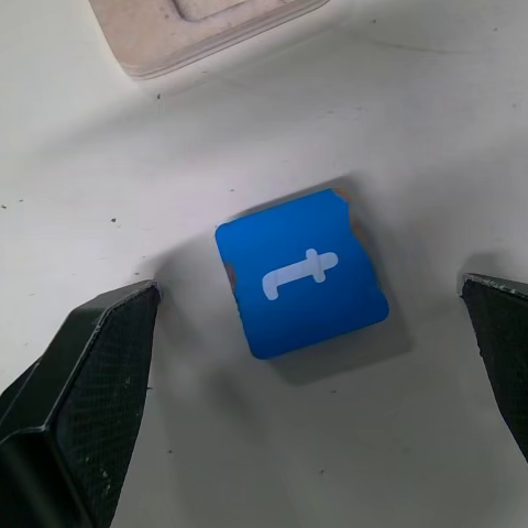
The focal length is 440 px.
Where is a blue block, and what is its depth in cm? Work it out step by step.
Location: (299, 268)
Opposite edges: (278, 205), (323, 339)
Size in pixels = √((323 − 278)² + (339 − 205)²) = 141 px
Physical size ≈ 3.1 cm
Depth = focal length × physical size ÷ size in pixels = 440 × 3.1 ÷ 141 = 9.7 cm
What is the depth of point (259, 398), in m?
0.104
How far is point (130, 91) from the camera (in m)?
0.112
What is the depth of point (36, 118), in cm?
11.3
